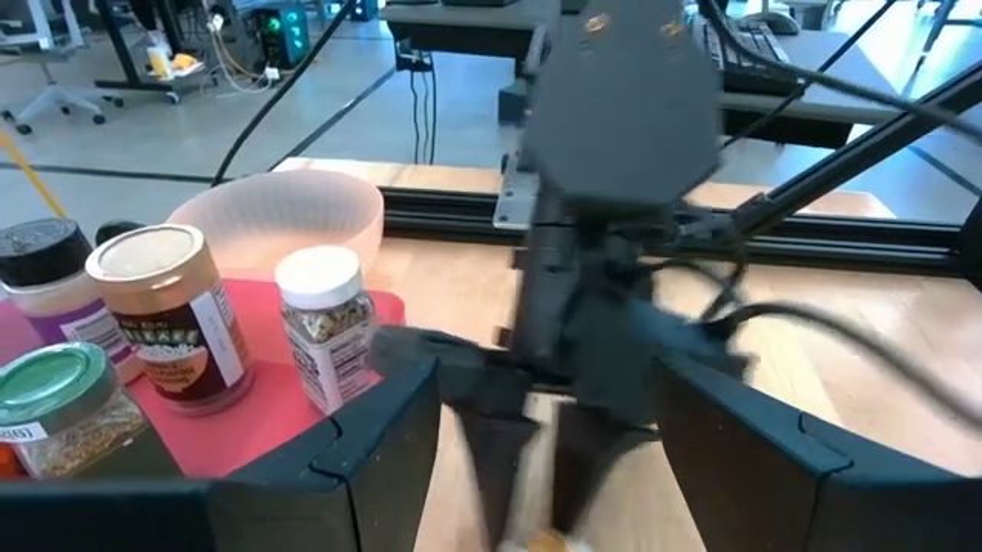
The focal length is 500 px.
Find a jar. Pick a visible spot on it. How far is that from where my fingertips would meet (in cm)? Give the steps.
Where the fingertips would meet: at (541, 367), depth ≈ 11.0 cm
Jar: at (329, 308), depth ≈ 26.2 cm
Forward = object depth - fingertip depth = 26.2 - 11.0 = 15.2 cm
Right of the fingertips ≈ -9.8 cm
Down from the fingertips ≈ -0.4 cm
Straight-line distance = √(forward² + right² + down²) = √(15.2² + (-9.8)² + (-0.4)²) = 18.1 cm
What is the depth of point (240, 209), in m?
0.449
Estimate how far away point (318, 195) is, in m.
0.465
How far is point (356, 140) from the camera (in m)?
2.956
